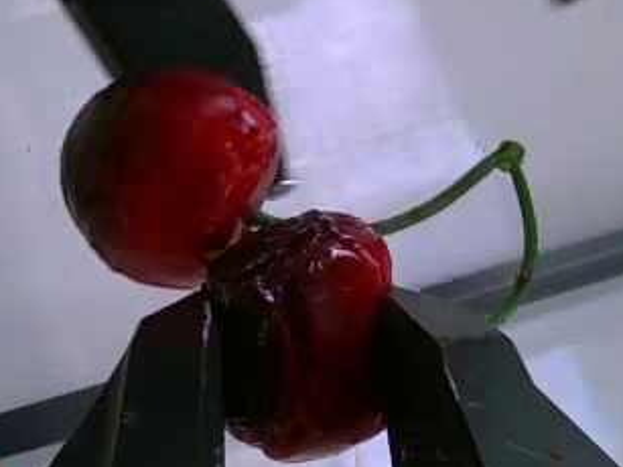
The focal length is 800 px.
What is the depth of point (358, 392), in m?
0.091
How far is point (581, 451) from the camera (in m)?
0.066
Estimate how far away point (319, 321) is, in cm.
8.9
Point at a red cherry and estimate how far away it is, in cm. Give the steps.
Pixel: (169, 157)
Edges: (102, 259), (223, 78)
Apparent span = √((223 − 102)² + (259 − 78)²) = 218 px
Actual span ≈ 2.8 cm
Distance = focal length × actual span / apparent span = 800 × 2.8 / 218 = 10.3 cm
